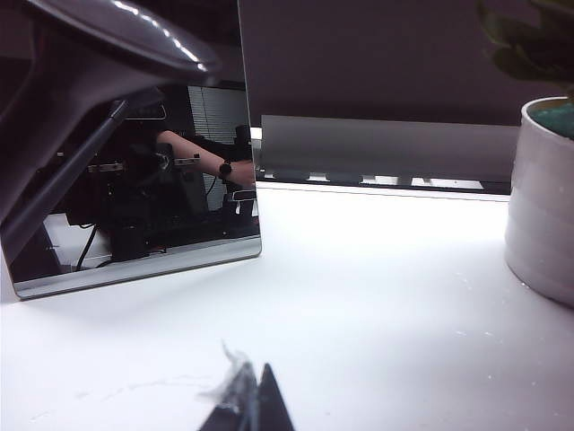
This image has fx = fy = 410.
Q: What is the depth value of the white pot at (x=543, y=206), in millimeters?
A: The depth is 306 millimeters.
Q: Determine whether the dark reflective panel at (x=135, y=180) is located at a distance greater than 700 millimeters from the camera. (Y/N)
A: N
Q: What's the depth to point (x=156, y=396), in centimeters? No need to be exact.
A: Around 25 centimeters.
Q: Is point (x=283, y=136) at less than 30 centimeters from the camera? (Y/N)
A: N
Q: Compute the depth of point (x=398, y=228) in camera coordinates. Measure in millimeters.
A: About 422 millimeters from the camera.
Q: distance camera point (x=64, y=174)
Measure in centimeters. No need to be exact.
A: Maybe 30 centimeters.
